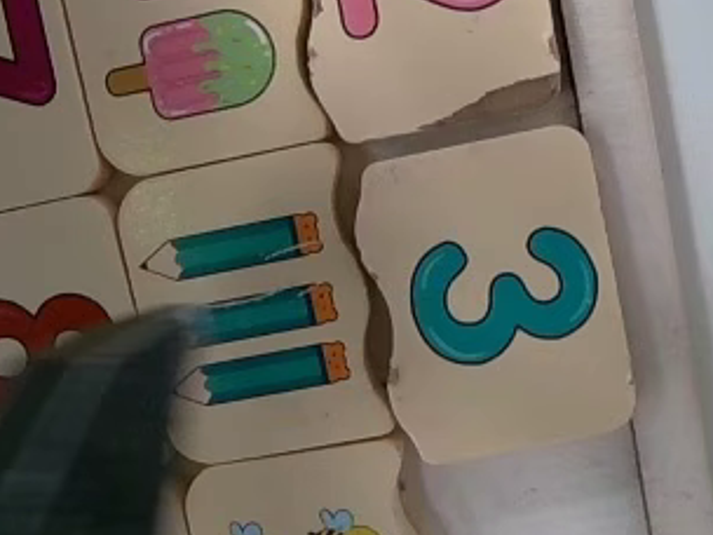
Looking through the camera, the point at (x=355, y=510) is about 4.3 inches away.
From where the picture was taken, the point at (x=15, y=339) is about 4.4 inches away.
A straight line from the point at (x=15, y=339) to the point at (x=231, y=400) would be 1.1 inches long.
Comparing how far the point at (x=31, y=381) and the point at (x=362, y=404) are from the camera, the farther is the point at (x=362, y=404).
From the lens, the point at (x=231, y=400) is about 4.3 inches away.
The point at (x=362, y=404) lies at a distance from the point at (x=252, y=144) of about 1.3 inches.
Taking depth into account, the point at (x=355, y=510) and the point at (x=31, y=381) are 1.7 inches apart.
